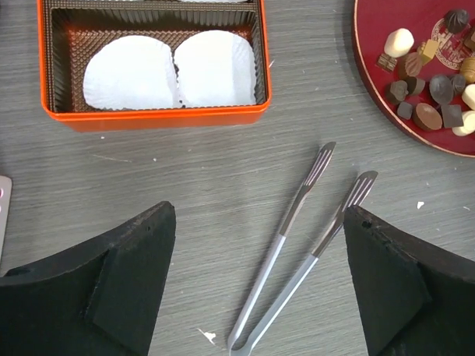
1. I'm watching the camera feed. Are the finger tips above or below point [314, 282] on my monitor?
Above
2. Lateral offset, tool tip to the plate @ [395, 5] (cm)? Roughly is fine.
Right 17 cm
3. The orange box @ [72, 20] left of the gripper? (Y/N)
Y
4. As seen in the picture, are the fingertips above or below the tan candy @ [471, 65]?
Below
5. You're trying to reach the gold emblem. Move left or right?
Right
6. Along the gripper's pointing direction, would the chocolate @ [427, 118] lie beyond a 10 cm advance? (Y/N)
Y
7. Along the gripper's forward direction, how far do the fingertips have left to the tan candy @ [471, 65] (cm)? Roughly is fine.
28 cm
